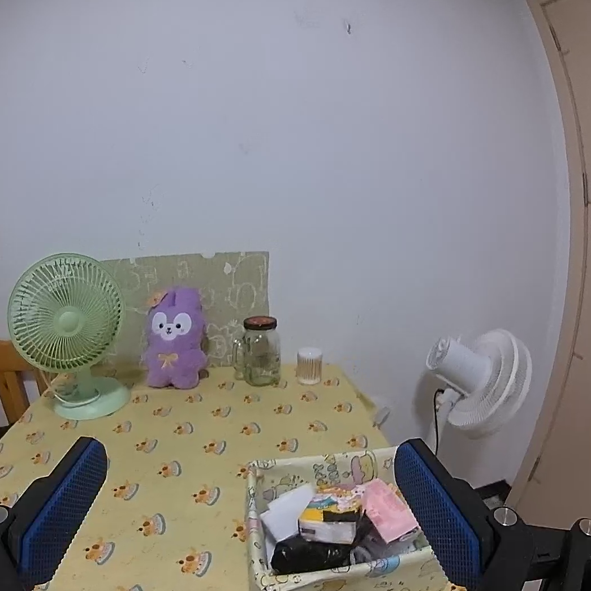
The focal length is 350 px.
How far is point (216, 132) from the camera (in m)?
0.70
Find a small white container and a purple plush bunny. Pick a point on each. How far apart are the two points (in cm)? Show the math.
Small white container: at (307, 369), depth ≈ 76.1 cm
Purple plush bunny: at (176, 349), depth ≈ 74.2 cm
Offset in the image plane ≈ 28.9 cm
Depth offset = 76.1 − 74.2 = 1.9 cm
Total distance = √(offset in the image plane² + depth offset²) = √(28.9² + 1.9²) = 29.0 cm
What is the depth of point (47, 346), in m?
0.53
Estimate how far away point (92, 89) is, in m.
0.63
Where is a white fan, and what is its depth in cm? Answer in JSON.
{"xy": [484, 383], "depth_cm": 70.7}
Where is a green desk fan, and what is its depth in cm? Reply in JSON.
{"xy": [69, 337], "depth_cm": 54.0}
